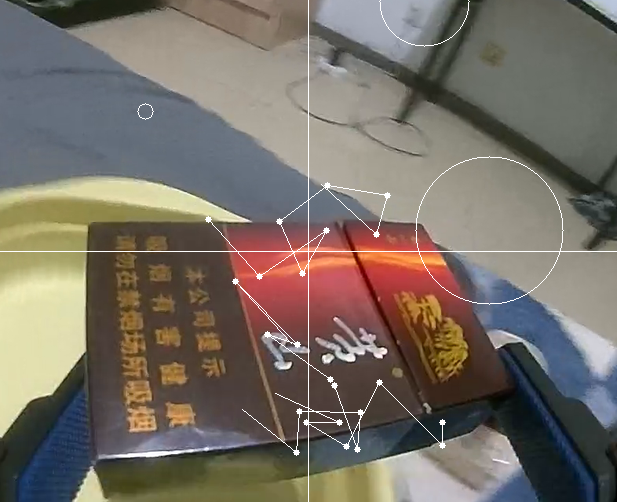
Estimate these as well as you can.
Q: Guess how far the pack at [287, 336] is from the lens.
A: 3.7 inches
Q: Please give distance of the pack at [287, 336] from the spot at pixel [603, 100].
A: 81.8 inches
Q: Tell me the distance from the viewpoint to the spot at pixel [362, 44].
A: 74.4 inches
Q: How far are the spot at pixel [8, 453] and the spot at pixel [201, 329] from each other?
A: 1.8 inches
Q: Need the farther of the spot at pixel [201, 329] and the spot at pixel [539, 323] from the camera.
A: the spot at pixel [539, 323]
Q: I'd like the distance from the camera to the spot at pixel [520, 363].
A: 3.8 inches
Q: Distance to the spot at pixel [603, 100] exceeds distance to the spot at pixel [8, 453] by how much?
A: 62.0 inches
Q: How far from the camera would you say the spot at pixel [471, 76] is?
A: 72.0 inches
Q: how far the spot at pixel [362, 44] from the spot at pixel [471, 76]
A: 19.3 inches
